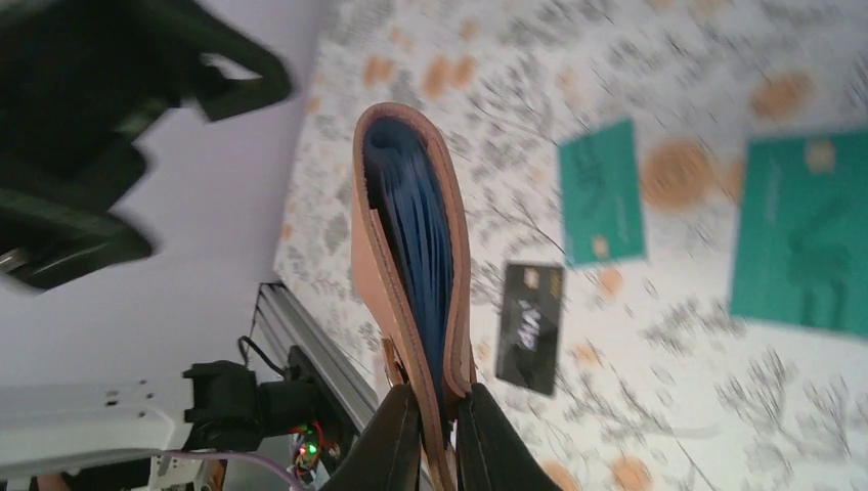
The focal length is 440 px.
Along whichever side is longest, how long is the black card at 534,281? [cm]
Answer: 8.3 centimeters
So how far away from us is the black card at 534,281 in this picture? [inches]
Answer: 11.9 inches
